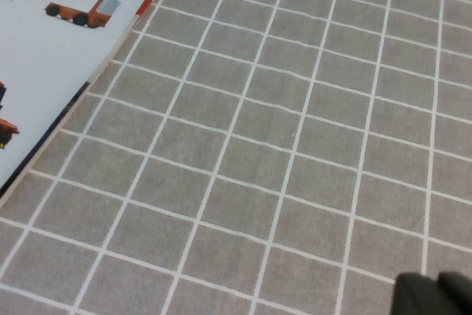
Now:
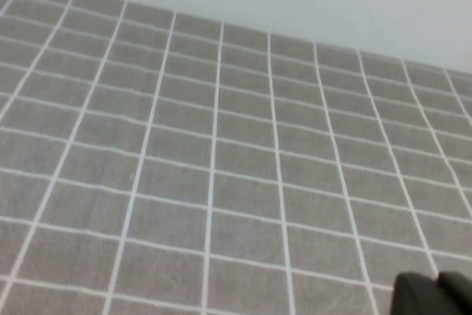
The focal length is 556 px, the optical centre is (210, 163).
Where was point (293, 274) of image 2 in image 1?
[430, 242]
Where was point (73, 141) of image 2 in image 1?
[245, 97]
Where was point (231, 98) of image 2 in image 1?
[395, 50]
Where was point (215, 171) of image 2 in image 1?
[369, 133]
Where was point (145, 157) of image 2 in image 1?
[306, 115]
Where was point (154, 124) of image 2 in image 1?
[316, 80]
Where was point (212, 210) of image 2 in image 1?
[362, 173]
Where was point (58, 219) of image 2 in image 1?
[231, 172]
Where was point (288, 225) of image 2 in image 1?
[433, 193]
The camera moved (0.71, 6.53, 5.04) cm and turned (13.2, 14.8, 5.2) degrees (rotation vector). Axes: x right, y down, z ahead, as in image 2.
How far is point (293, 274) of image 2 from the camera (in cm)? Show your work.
Match in image 1: (430, 242)
Lens distortion: small
Corrected for the turn = (430, 242) rotated by (-13.2, -14.8, -5.2) degrees = (295, 356)
Disparity in y = 356 - 274 = 82 px
Pixels from centre = 356 - 163 = 193 px
Depth = (focal length * move down - pixels from centre * move ahead) / disparity = (556 * 6.53 - 193 * 5.04) / 82 = (3630.68 - 972.72) / 82 = 2657.96 / 82 = 32.4 cm
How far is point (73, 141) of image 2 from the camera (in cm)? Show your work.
Match in image 1: (245, 97)
Lens distortion: small
Corrected for the turn = (245, 97) rotated by (-13.2, -14.8, -5.2) degrees = (99, 230)
Disparity in y = 230 - 141 = 89 px
Pixels from centre = 230 - 163 = 67 px
Depth = (focal length * move down - pixels from centre * move ahead) / disparity = (556 * 6.53 - 67 * 5.04) / 89 = (3630.68 - 337.68) / 89 = 3293 / 89 = 37.0 cm
